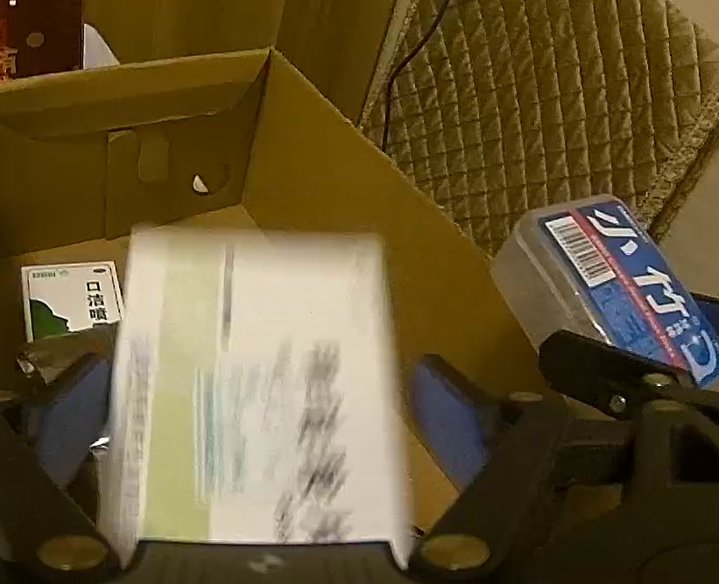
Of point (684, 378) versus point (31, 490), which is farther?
point (684, 378)

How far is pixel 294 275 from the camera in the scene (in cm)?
14.9

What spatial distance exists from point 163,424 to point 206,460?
0.46 inches

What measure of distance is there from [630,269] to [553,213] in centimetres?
3.2

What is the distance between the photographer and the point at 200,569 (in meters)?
0.061

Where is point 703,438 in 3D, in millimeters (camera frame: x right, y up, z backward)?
(52, -23, -87)

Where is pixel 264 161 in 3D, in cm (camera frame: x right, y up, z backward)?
(-6.2, 8.6, -42.2)

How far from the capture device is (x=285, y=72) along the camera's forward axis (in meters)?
0.371

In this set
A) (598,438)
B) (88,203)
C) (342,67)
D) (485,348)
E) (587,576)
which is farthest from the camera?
(342,67)

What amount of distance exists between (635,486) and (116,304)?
30.9cm

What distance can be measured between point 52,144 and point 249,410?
0.266 metres

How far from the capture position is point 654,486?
76 mm

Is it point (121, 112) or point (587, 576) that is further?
point (121, 112)

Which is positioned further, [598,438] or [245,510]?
[245,510]

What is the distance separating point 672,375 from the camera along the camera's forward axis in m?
0.157

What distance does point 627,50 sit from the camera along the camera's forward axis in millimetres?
591

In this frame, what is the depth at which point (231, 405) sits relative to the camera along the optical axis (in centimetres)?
13.0

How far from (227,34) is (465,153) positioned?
325 millimetres

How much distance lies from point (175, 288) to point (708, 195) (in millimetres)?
655

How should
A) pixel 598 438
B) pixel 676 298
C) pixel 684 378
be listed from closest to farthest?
pixel 598 438
pixel 684 378
pixel 676 298

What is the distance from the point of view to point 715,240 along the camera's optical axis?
2.108ft

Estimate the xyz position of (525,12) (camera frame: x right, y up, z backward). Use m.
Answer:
(0.194, 0.303, -0.667)

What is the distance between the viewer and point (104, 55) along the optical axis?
0.551 meters
